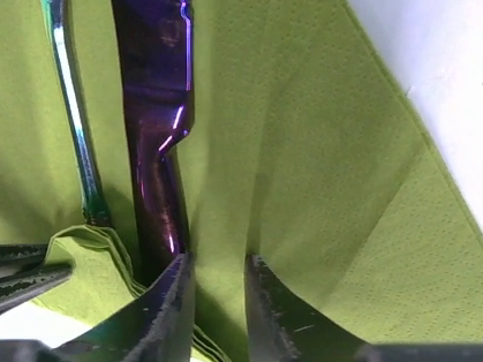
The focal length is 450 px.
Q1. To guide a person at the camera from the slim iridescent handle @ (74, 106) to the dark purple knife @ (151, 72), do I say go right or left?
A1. right

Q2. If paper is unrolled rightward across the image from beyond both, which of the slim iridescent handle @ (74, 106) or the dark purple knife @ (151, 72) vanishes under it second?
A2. the dark purple knife

